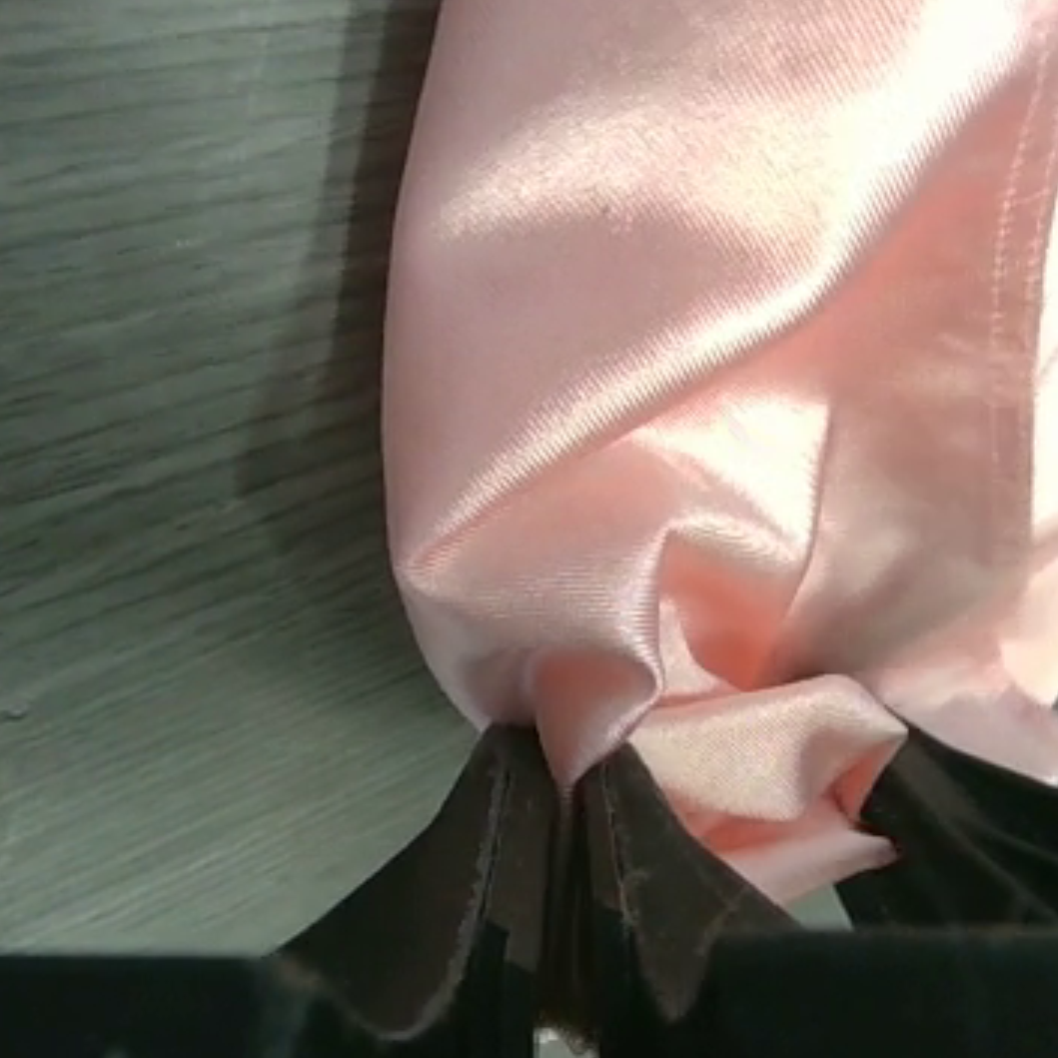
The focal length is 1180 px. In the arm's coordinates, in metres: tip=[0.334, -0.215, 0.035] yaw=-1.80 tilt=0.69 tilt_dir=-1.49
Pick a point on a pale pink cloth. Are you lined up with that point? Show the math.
Pale pink cloth: pixel (867, 229)
Spot straight below the gripper: (464, 658)
Offset right in the picture ≈ 0.058 m
Offset up in the picture ≈ 0.051 m
Picture right, in the arm's axes = (cos(yaw), sin(yaw)) = (cos(-1.80), sin(-1.80)) = (-0.227, -0.974)
Picture up, in the arm's axes = (-sin(yaw), cos(yaw)) = (0.974, -0.227)
Move = offset right · picture right + offset up · picture up = 0.058 · (-0.227, -0.974) + 0.051 · (0.974, -0.227) = (0.037, -0.068) m
Goal = tip + move = (0.334, -0.215) + (0.037, -0.068) = (0.371, -0.283) m
Length of the move = √(0.037² + (-0.068)²) = 0.077 m
Lined up (within 0.02 m)? 0.077 ≥ 0.02, so no
